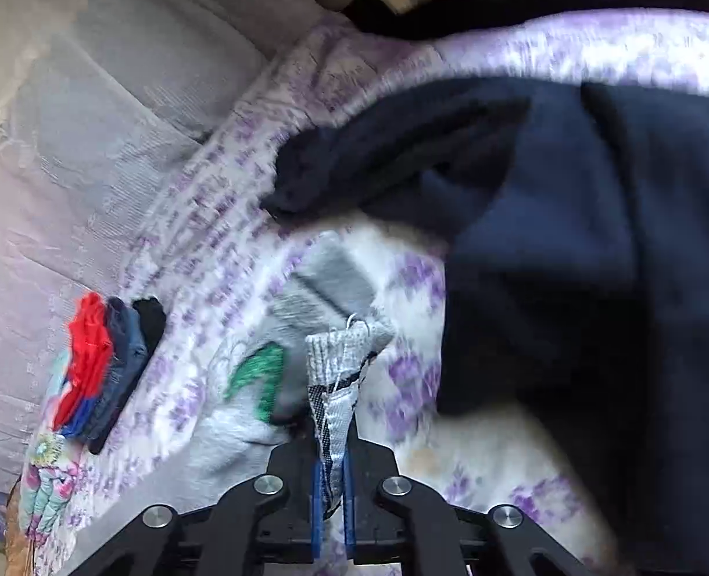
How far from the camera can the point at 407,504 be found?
67mm

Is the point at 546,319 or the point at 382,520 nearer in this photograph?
the point at 382,520

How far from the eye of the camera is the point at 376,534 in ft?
0.20

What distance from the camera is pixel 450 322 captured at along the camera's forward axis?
0.384 ft

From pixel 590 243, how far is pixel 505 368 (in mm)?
49

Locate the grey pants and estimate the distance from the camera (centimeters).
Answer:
(336, 358), 11.2 centimeters

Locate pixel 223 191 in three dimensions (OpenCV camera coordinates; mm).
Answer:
(-242, -186, 625)

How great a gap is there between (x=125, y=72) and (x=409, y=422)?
851 mm

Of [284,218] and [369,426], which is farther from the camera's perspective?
[284,218]

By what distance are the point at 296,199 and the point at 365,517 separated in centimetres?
34.5

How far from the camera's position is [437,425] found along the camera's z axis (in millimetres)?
139

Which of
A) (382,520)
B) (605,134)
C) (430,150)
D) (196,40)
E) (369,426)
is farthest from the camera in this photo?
(196,40)

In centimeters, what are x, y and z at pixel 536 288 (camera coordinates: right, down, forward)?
(5.2, -0.1, 9.3)

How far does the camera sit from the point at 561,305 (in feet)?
0.29

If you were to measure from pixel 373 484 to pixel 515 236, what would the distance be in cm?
8.0

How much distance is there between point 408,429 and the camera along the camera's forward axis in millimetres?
147

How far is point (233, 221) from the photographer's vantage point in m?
0.59

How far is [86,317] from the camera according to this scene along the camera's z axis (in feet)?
1.48
